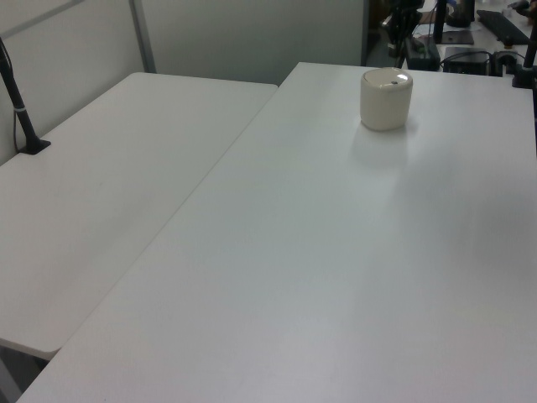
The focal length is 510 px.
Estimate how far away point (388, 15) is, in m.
1.12
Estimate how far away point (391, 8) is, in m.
1.11
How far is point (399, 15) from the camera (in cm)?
111.7
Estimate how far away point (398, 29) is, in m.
1.14
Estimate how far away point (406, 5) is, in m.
1.09
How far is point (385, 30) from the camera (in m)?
1.12
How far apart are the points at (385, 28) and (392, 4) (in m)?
0.05
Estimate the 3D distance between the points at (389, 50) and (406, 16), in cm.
8.5
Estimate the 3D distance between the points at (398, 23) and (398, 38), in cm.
3.8
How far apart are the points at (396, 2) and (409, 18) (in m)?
0.06
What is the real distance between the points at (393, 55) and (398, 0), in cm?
13.9
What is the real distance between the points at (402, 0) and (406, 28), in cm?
8.1
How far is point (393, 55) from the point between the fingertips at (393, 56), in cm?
1.3
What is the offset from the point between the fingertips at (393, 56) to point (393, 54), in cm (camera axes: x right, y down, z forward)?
-0.4, 0.0, -1.5
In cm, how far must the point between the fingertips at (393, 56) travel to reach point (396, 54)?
1.5
